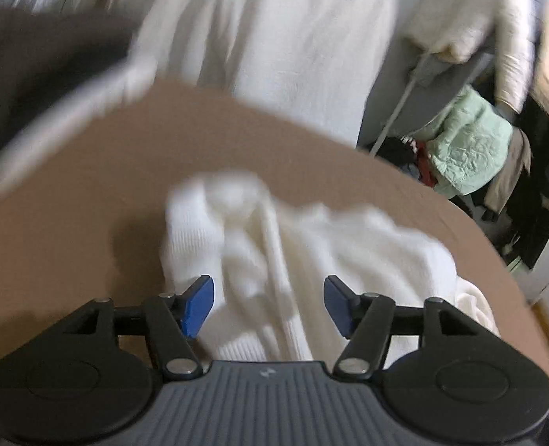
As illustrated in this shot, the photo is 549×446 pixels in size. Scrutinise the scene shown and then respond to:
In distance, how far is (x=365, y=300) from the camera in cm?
10.7

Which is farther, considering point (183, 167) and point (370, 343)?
point (183, 167)

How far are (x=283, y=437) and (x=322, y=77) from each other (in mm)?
914

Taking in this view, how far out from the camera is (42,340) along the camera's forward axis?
0.195 feet

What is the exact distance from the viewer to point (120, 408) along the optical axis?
4.5 cm

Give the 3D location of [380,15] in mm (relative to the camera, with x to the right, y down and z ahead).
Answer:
(349, -670, 723)

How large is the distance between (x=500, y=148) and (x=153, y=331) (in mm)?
1358

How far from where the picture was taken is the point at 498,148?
93.8cm

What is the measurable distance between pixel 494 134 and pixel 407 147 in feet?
1.364

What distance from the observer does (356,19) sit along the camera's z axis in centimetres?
72.4

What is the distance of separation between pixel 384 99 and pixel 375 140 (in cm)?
17.1

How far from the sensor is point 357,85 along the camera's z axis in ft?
2.703

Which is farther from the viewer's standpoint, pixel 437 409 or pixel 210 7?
pixel 210 7

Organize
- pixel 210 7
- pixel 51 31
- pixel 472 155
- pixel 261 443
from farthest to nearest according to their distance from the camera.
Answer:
pixel 472 155, pixel 210 7, pixel 51 31, pixel 261 443

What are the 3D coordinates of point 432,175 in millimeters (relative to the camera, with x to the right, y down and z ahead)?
(657, -198, 1076)

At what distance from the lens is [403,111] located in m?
0.956

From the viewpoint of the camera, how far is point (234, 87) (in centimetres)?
76.7

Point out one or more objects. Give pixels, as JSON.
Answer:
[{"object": "brown table", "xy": [66, 206]}, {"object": "white garment", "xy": [302, 245]}]
